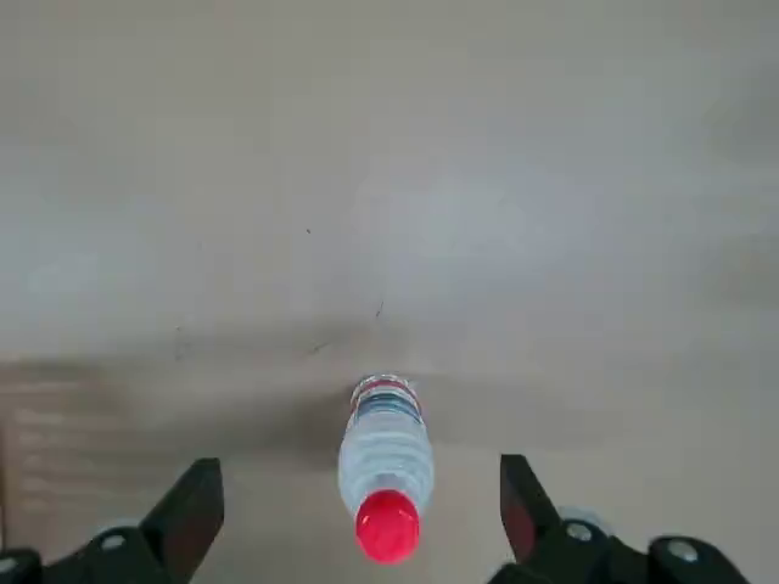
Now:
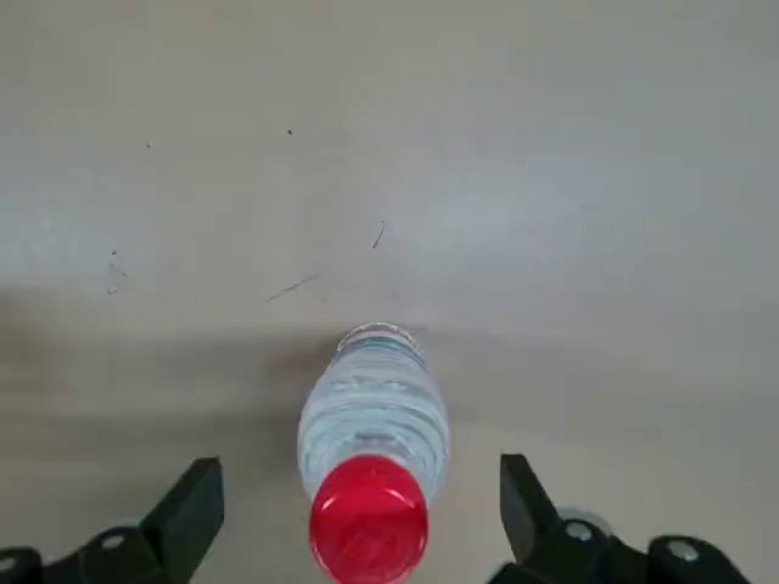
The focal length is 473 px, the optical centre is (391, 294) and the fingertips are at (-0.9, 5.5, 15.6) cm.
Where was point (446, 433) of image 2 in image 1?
[434, 467]
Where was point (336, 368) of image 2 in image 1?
[359, 426]
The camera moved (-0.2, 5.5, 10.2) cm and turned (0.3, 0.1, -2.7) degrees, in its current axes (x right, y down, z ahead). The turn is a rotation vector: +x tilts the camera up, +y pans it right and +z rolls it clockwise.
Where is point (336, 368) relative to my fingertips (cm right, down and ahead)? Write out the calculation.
In image 1: (359, 426)
Lens distortion: small
Without the rotation = (359, 426) rotated by (-0.3, -0.1, 2.7) degrees = (352, 427)
Shift in y = 427 - 368 = 59 px
Pixels from centre = 427 - 294 = 133 px
Depth = (focal length · move down - pixels from centre · move ahead) / shift = (473 · 5.5 - 133 · 10.2) / 59 = (2601.5 - 1356.6) / 59 = 1244.9 / 59 = 21.1 cm
Right of the camera = (x - centre x) · depth / focal length = (336 - 391) · 21.1 / 473 = -2.5 cm
Down from the camera = (y - centre y) · depth / focal length = (368 - 294) · 21.1 / 473 = 3.3 cm
From the fingertips = (right, down, depth) - fingertips = (-2.5, 3.3, 21.1) - (-0.9, 5.5, 15.6) = (-1.6, -2.2, 5.5) cm
Between the fingers? no
